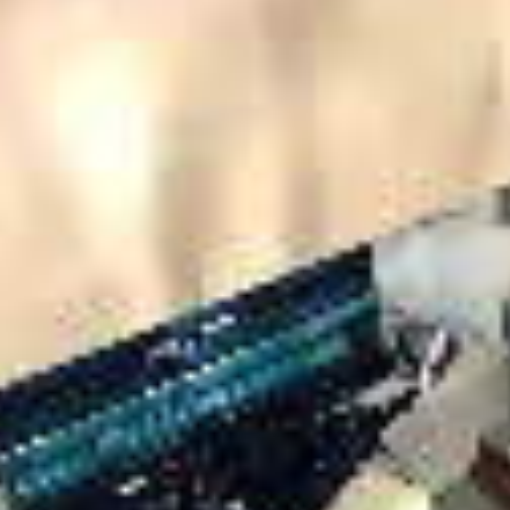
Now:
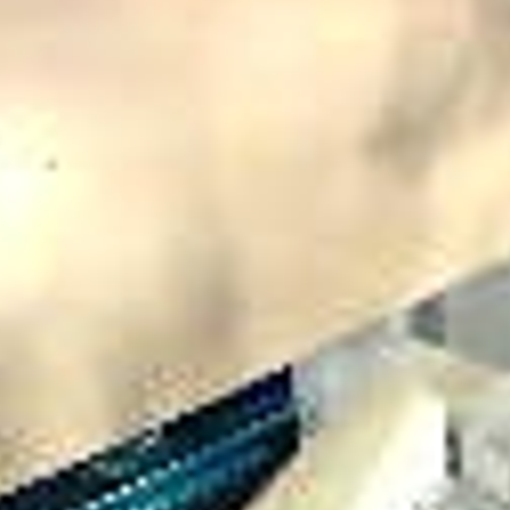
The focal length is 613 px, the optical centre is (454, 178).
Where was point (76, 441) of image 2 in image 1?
[137, 318]
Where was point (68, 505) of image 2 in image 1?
[130, 390]
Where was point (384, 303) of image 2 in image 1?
[468, 187]
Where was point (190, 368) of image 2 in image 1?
[259, 240]
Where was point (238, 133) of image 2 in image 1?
out of view
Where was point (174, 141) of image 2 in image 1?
out of view
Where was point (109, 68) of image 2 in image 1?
out of view
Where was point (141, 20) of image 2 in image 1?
out of view
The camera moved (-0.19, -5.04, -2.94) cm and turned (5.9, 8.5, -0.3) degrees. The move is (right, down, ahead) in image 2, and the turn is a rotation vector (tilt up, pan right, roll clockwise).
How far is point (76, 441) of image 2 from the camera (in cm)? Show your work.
Same point in image 1: (137, 318)
Lens distortion: too large to triangulate
Estimated depth: about 31.6 cm
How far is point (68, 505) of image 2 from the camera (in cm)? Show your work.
Same point in image 1: (130, 390)
Lens distortion: too large to triangulate
Estimated depth: about 35.8 cm
